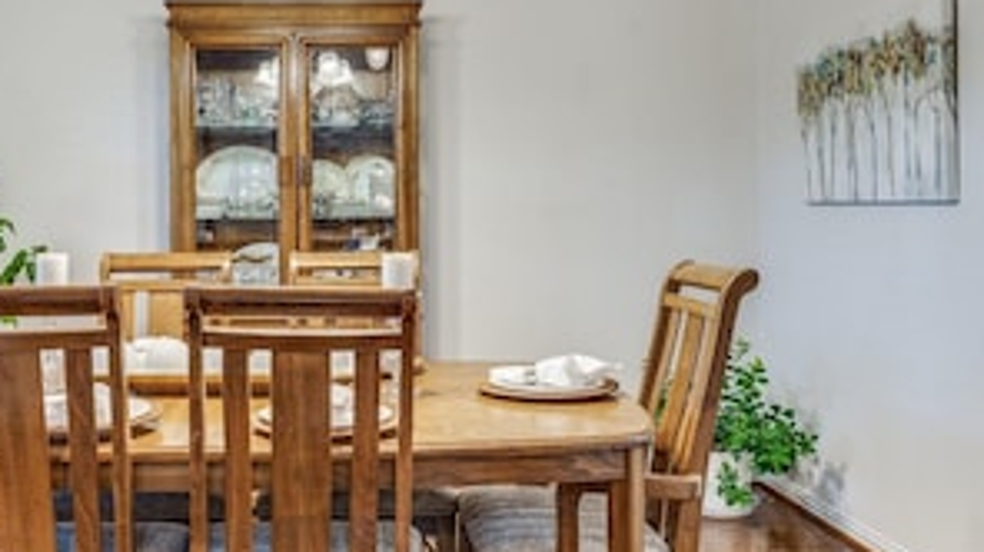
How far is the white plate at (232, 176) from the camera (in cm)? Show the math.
Edge pixels: (195, 176), (277, 176)
True span ≈ 31.8 cm
Apparent span = 277 − 195 = 82 px
Focal length ≈ 1040 px
Depth = focal length × true span ÷ apparent span = 1040 × 31.8 ÷ 82 = 403.3 cm
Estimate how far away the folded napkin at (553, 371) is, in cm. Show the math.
Edge pixels: (488, 373), (619, 373)
True span ≈ 28.3 cm
Apparent span = 619 − 488 = 131 px
Depth = focal length × true span ÷ apparent span = 1040 × 28.3 ÷ 131 = 224.7 cm
